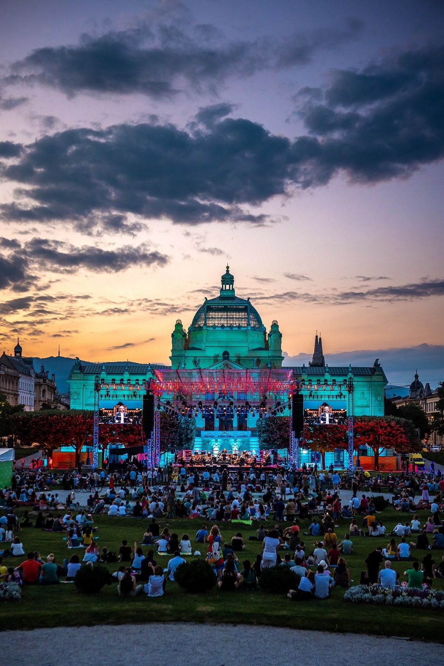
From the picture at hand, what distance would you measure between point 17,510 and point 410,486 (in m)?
25.5

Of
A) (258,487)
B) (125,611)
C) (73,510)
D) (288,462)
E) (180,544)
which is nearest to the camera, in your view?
(125,611)

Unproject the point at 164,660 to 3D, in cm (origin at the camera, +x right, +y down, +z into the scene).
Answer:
(-112, 639, 1362)

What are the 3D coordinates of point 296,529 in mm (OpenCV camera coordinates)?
(2823, 7435, 26375)

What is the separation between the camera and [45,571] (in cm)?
1947

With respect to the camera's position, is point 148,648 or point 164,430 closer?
point 148,648

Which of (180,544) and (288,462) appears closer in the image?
(180,544)

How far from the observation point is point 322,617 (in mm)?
16391

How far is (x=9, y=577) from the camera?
1881cm

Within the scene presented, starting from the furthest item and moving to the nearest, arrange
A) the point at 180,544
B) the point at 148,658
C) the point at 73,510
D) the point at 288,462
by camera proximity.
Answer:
the point at 288,462 > the point at 73,510 > the point at 180,544 > the point at 148,658

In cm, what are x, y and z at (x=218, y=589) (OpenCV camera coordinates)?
(-11, 704, 1919)

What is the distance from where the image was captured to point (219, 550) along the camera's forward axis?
2256 cm

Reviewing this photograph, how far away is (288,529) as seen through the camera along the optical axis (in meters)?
27.6

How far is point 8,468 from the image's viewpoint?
44562 millimetres

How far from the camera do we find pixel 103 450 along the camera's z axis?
73.0m

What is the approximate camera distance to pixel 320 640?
49.2 feet

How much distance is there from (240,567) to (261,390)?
40.2 meters

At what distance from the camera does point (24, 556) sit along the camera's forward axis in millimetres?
24438

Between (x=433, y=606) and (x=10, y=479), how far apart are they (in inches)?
1326

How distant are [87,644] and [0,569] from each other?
18.1 ft

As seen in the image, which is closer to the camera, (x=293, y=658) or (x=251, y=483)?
(x=293, y=658)

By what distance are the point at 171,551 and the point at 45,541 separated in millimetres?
6218

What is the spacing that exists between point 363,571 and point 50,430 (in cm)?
5724
